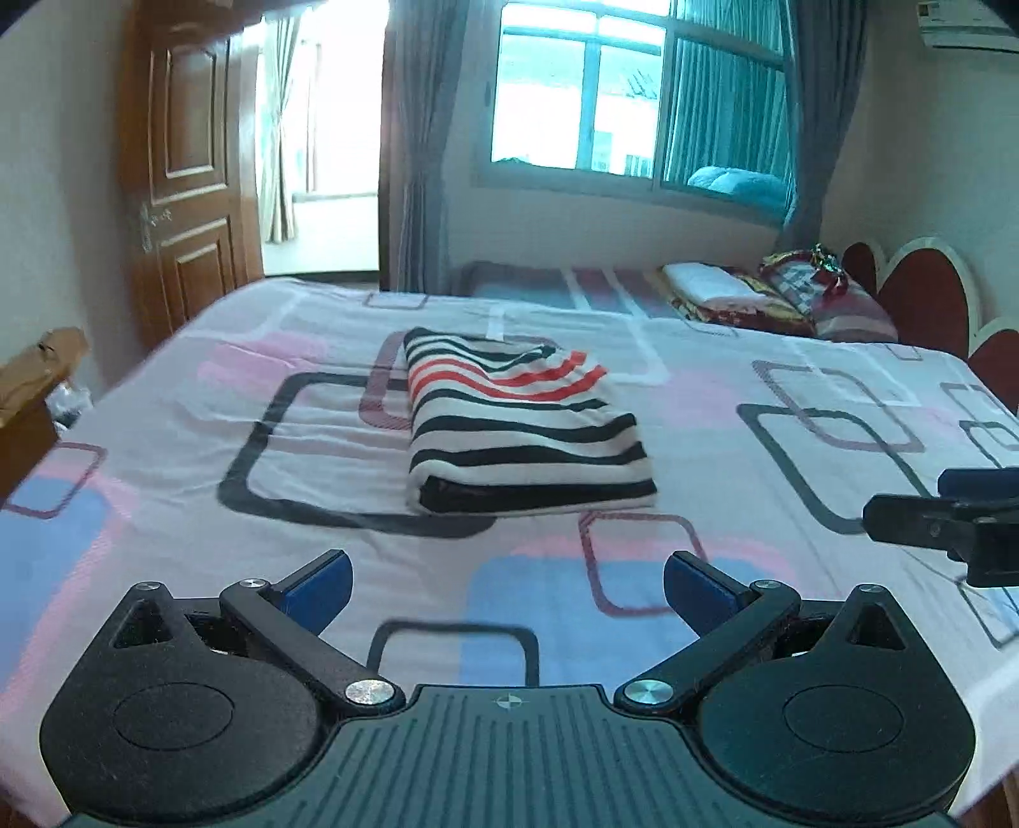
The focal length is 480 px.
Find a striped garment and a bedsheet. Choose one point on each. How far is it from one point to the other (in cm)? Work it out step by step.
Striped garment: at (518, 429), depth ≈ 42.2 cm
Bedsheet: at (253, 449), depth ≈ 44.2 cm
Gap in the image plane ≈ 27.5 cm
Depth gap = 44.2 − 42.2 = 2.0 cm
Total distance = √(gap in the image plane² + depth gap²) = √(27.5² + 2.0²) = 27.6 cm
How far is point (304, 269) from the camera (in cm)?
328.6
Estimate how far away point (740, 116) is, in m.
2.050
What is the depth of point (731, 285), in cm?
166.1
